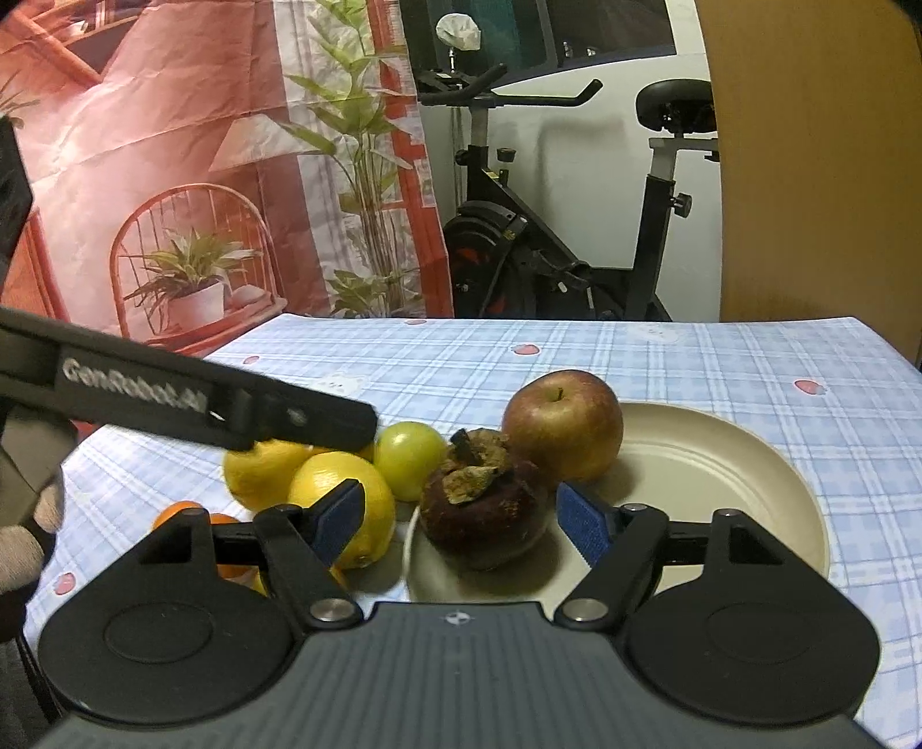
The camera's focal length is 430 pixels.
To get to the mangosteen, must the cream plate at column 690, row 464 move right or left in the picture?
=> left
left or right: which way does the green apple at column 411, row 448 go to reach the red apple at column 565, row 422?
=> right
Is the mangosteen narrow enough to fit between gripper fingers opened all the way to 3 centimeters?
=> no
